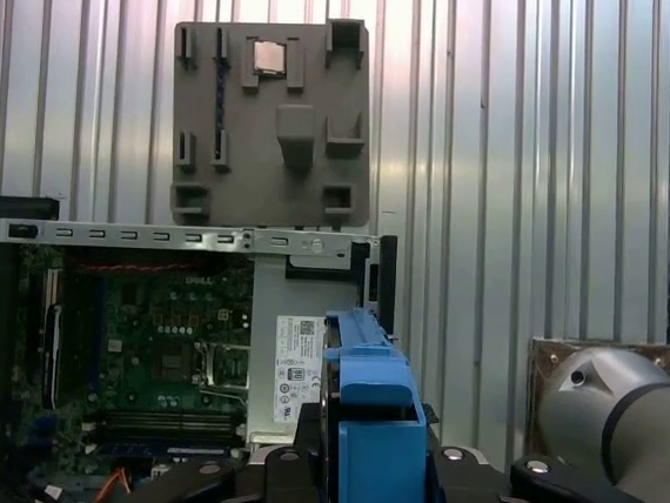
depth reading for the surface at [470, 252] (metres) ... 0.512
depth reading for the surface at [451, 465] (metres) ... 0.112
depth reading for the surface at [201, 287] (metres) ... 0.475
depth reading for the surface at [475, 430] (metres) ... 0.510
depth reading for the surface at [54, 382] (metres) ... 0.397
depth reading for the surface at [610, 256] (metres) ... 0.521
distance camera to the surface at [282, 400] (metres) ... 0.339
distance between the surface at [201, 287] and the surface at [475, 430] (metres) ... 0.333
